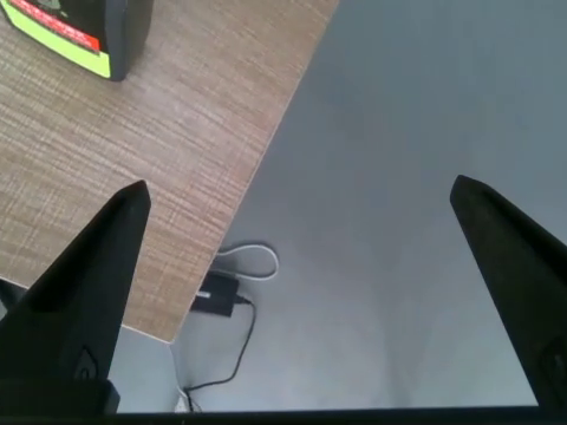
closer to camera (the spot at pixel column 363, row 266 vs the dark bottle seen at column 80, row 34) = the dark bottle seen at column 80, row 34
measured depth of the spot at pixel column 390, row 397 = 114.2 centimeters
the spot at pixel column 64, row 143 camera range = 20.4 centimeters
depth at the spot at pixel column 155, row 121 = 22.4 centimeters
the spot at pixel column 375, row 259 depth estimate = 114.5 centimeters
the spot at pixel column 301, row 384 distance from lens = 103.4 centimeters
